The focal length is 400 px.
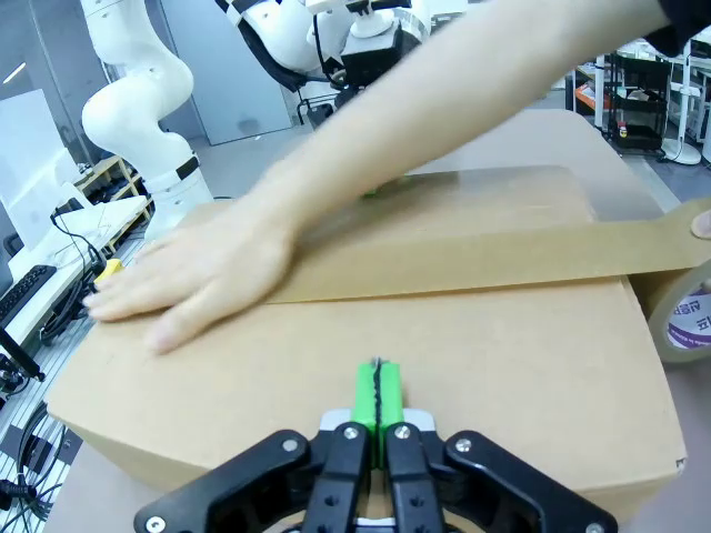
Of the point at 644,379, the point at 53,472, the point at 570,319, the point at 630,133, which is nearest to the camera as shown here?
the point at 644,379

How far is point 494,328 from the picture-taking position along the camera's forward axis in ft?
0.594

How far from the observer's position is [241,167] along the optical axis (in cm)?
315.4

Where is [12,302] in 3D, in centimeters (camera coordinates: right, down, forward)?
(-83.1, 6.4, 69.9)

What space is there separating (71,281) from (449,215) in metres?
0.884

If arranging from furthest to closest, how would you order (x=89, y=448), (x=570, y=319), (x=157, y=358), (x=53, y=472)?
(x=53, y=472) > (x=89, y=448) > (x=157, y=358) > (x=570, y=319)

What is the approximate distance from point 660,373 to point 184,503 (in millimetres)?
181

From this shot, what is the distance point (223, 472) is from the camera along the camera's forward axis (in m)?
0.088

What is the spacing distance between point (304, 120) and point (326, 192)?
3.964m

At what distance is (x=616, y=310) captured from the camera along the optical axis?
0.168 metres

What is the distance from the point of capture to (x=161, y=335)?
0.706ft

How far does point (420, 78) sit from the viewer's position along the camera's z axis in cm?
22.2

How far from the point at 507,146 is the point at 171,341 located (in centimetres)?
55.3

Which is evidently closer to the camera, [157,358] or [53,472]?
[157,358]

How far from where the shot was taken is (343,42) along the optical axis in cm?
35.9

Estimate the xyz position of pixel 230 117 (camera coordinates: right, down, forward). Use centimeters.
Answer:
(-127.5, -161.4, 368.0)

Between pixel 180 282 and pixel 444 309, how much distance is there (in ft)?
0.524

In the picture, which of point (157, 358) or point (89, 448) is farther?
point (89, 448)

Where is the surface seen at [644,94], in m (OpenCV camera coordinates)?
(1.905, -1.194, 1.920)

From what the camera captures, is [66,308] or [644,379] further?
[66,308]

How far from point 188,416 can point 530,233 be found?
0.215 m

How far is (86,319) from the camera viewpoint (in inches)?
28.18

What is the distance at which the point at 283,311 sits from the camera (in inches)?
8.82
